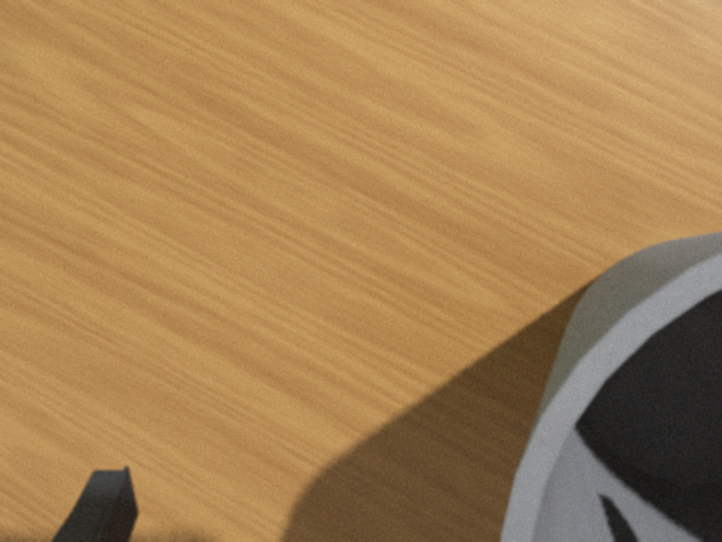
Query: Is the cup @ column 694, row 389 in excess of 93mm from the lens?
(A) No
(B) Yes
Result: B
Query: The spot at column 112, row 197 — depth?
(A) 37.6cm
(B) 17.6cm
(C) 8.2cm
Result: B
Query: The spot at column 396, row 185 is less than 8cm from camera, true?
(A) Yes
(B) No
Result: B
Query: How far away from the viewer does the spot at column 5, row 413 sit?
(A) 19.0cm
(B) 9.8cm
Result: A
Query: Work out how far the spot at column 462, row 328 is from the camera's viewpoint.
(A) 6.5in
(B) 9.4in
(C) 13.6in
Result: A
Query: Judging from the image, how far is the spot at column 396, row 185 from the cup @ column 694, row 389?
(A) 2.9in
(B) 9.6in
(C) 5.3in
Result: A
